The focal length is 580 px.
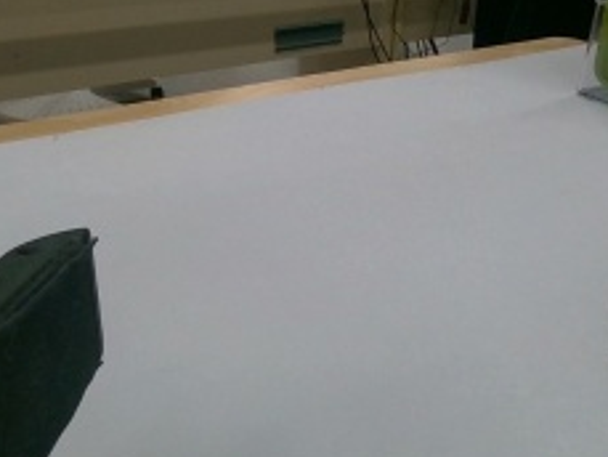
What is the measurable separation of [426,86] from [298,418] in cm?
35.6

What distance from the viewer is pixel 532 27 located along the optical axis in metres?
1.38

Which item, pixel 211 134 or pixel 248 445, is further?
pixel 211 134

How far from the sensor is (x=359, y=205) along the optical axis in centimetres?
30.9

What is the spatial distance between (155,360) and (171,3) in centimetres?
133.7

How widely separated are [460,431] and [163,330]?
115mm

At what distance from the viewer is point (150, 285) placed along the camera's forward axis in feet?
0.82

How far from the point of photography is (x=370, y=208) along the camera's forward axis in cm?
30.6

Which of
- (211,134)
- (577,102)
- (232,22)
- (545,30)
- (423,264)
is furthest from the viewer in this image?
(232,22)

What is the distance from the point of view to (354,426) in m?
0.19

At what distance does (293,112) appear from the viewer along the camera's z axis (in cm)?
42.8

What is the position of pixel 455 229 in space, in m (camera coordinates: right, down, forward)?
(0.075, 0.001, 0.288)

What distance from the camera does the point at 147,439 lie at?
182 millimetres

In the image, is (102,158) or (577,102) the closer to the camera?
(102,158)

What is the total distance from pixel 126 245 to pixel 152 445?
119 millimetres

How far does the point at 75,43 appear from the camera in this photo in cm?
132.7

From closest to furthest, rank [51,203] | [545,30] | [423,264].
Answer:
1. [423,264]
2. [51,203]
3. [545,30]

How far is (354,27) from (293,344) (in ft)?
5.11

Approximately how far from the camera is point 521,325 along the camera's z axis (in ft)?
0.74

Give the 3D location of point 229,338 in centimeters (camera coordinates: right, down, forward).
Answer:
(-2.9, 4.2, 22.1)

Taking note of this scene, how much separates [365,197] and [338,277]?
76 millimetres

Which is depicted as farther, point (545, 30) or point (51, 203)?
point (545, 30)

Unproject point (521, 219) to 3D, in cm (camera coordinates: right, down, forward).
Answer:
(11.1, -0.5, 29.6)
